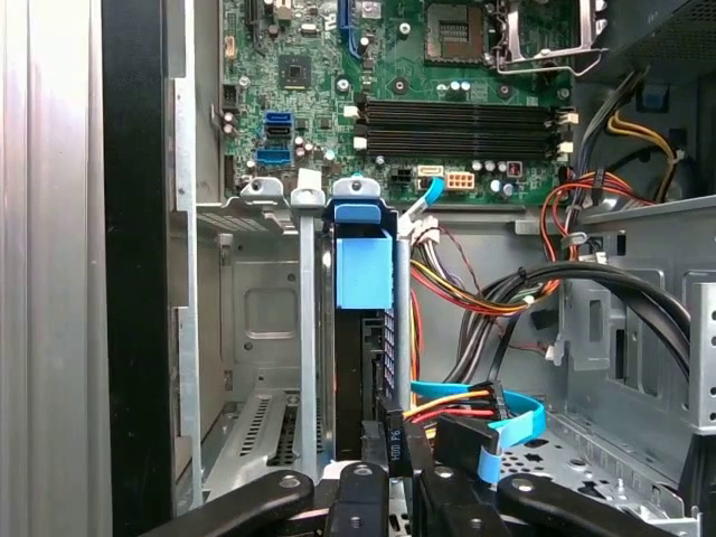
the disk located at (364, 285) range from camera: 16.5 cm.
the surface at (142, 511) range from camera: 14.3 cm.
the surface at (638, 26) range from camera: 26.3 cm.
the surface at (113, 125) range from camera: 13.9 cm.
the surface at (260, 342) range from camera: 31.6 cm.
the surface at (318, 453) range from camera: 17.4 cm.
